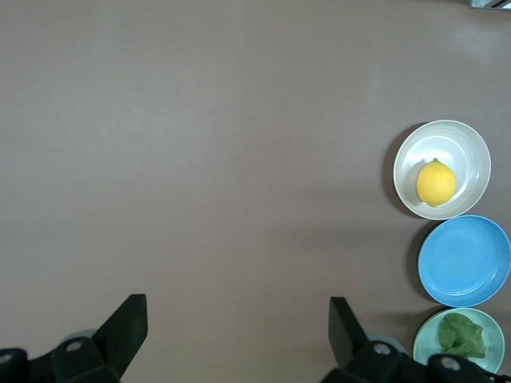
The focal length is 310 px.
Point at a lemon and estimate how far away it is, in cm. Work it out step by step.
Pixel: (437, 182)
Opposite edges: (420, 199), (450, 169)
Span in pixels = √((450 − 420)² + (199 − 169)²) = 42 px
True span ≈ 7.6 cm
Distance = focal length × true span / span in pixels = 310 × 7.6 / 42 = 56.1 cm
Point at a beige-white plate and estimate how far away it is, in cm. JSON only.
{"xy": [462, 145], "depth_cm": 61.6}
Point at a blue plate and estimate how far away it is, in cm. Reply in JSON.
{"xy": [465, 260], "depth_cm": 64.9}
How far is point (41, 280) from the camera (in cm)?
62.1
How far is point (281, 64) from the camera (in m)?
0.593
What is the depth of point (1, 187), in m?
0.596
